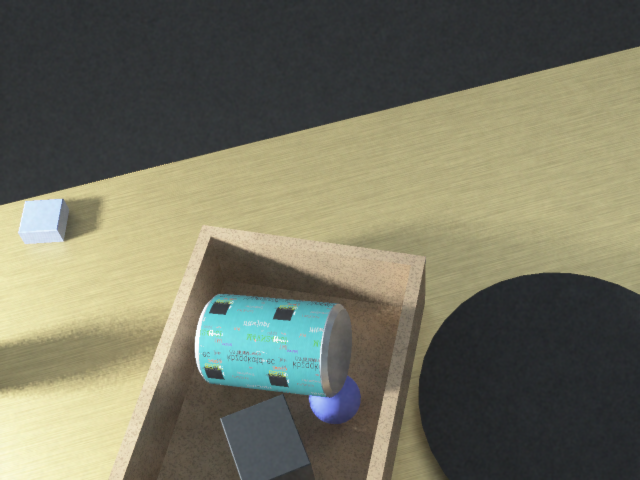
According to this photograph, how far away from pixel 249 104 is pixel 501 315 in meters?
1.183

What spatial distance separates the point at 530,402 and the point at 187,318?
0.974ft

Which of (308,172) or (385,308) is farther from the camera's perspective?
(308,172)

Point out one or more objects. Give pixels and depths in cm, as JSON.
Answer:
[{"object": "can", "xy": [274, 344], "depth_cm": 68.5}]

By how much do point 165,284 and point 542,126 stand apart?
0.416 meters

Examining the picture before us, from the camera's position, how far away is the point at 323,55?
194.5 cm

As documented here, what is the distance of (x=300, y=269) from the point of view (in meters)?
0.803

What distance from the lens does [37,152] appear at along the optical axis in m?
1.855

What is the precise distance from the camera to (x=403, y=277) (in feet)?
2.541

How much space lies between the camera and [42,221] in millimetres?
888

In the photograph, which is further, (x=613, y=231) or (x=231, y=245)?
(x=613, y=231)

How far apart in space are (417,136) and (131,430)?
0.431 metres

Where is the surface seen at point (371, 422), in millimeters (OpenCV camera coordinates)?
(43, 153, 755)

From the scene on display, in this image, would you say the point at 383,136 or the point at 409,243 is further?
the point at 383,136

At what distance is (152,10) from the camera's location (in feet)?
6.826

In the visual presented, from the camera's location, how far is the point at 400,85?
6.147 ft

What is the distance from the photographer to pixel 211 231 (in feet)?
2.607

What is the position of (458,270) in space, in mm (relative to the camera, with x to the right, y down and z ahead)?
(129, 28, 837)
